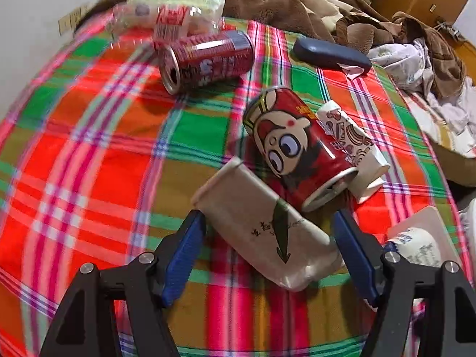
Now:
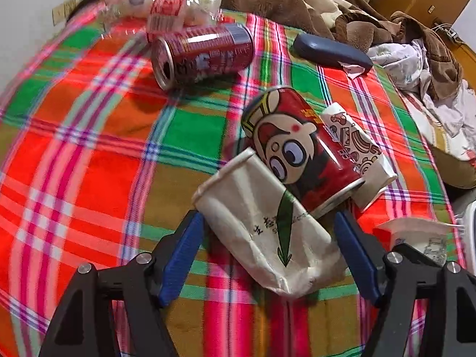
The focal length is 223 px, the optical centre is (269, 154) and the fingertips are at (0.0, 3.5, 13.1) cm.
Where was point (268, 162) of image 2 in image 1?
[267, 155]
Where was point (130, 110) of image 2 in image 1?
[140, 113]
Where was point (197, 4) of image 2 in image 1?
[200, 13]
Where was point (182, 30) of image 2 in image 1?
[186, 39]
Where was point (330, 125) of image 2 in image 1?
[326, 121]
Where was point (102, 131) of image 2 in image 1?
[114, 132]
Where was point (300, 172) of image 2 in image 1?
[295, 163]
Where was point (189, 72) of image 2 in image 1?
[193, 76]
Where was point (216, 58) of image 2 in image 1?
[219, 63]
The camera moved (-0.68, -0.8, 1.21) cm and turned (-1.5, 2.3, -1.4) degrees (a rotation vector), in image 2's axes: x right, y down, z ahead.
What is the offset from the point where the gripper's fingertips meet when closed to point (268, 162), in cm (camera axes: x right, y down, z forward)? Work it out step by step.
Match in image 1: (267, 155)
Lens distortion: small
Corrected for the turn = (267, 155) rotated by (1.5, -2.3, 1.4) degrees = (258, 149)
Shift in y = 149 − 162 = -13 px
Pixels from centre = 149 − 154 = -5 px
Depth = (focal length × move down − pixels from centre × move ahead) ÷ shift = (223 × (-0.8) − (-5) × 1.21) ÷ (-13) = (-178.4 − (-6.05)) ÷ (-13) = -172.35 ÷ (-13) = 13.3 cm
Right of the camera = (x − centre x) × depth ÷ focal length = (268 − 269) × 13.3 ÷ 223 = -0.1 cm
Down from the camera = (y − centre y) × depth ÷ focal length = (162 − 154) × 13.3 ÷ 223 = 0.5 cm
From the fingertips = (right, down, depth) − fingertips = (-0.1, 0.5, 13.3) − (0.0, 3.5, 13.1) = (-0.1, -3.0, 0.2) cm
Between the fingers? no
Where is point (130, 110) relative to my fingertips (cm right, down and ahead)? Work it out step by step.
Match in image 1: (140, 113)
Lens distortion: too large to triangulate
Depth by eye ≈ 14.7 cm
Right of the camera ≈ -10.8 cm
Down from the camera ≈ -3.4 cm
From the fingertips = (right, down, depth) − fingertips = (-10.8, -3.4, 14.7) − (0.0, 3.5, 13.1) = (-10.8, -6.9, 1.6) cm
Between the fingers? no
